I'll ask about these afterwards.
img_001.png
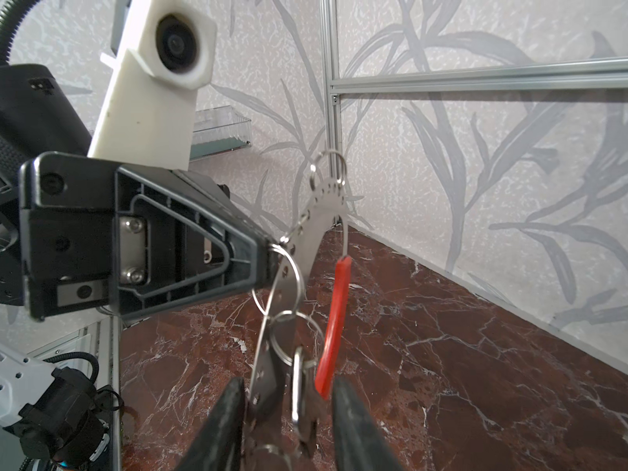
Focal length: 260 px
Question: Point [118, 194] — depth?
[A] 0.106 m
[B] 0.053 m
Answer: [A]

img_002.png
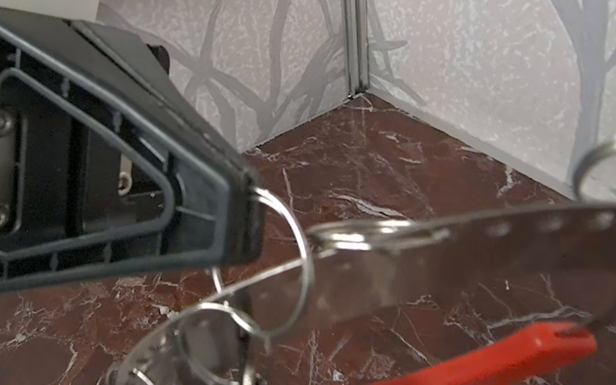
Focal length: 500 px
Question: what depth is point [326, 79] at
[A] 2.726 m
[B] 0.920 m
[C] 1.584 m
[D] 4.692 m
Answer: [B]

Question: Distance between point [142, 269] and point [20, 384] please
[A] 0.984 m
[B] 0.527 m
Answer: [B]

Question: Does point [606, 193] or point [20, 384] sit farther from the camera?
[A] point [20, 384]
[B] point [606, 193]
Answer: [B]

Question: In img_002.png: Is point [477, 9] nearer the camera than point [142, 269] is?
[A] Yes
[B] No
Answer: [B]

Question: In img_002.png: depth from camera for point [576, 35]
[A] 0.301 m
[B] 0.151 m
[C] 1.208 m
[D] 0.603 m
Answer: [D]

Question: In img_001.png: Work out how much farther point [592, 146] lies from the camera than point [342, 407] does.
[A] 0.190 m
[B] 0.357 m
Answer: [B]

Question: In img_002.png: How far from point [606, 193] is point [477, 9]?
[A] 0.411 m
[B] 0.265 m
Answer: [B]

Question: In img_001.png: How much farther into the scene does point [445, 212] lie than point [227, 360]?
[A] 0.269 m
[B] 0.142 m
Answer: [B]

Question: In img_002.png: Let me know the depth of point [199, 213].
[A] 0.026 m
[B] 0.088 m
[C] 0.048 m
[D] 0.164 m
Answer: [B]

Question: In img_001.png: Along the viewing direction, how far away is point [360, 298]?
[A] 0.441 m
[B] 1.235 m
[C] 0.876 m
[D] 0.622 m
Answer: [D]

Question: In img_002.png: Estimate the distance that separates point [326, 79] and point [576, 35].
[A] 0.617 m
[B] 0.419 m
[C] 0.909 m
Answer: [B]

